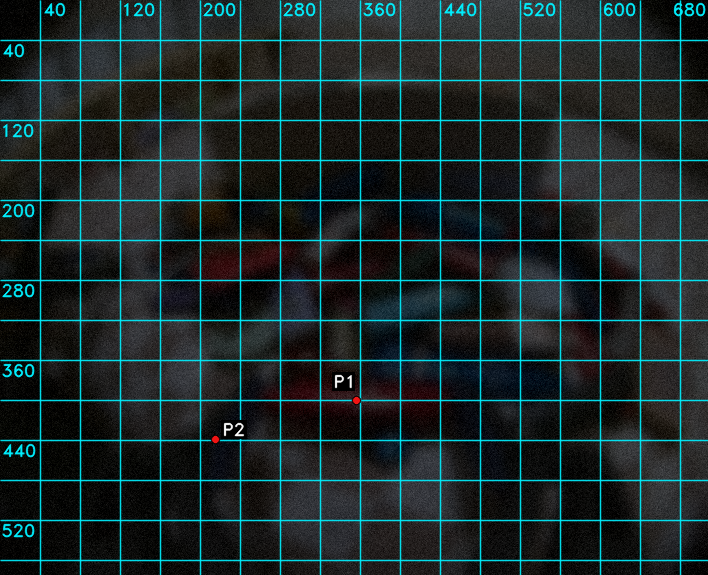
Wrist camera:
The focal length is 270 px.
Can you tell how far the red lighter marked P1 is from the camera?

~105 millimeters

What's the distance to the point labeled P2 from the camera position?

~67 millimeters

